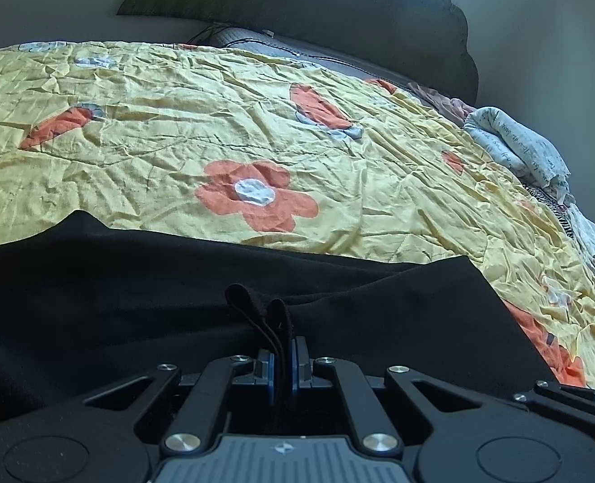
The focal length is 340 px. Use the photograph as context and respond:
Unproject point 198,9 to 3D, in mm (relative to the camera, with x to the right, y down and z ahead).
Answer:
(-380, -942, 1071)

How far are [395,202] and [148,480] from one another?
33.1 cm

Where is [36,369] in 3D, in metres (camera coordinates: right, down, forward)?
(-0.109, 0.052, 0.102)

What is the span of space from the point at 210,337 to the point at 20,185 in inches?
7.30

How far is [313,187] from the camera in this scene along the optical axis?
303mm

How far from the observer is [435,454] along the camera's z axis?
51 mm

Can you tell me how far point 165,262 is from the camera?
16.5cm

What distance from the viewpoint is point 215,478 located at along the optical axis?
0.05 meters

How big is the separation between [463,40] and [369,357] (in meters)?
2.15

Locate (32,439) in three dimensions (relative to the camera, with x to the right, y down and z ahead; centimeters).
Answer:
(-5.5, 4.0, 4.4)

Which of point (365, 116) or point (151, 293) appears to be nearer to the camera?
point (151, 293)

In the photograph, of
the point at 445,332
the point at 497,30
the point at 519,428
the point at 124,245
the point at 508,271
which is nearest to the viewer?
the point at 519,428

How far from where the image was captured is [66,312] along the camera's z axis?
0.414 ft

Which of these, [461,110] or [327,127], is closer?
[327,127]

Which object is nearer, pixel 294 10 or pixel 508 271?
pixel 508 271

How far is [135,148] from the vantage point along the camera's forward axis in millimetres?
258

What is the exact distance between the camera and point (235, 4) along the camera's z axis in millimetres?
1111

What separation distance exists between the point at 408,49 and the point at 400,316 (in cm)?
179.7

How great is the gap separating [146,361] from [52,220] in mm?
119

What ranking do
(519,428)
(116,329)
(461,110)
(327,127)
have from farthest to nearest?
(461,110) > (327,127) > (116,329) > (519,428)

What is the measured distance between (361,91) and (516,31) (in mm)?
1933

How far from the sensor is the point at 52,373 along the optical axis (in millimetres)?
105

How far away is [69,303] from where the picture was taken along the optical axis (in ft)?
0.42
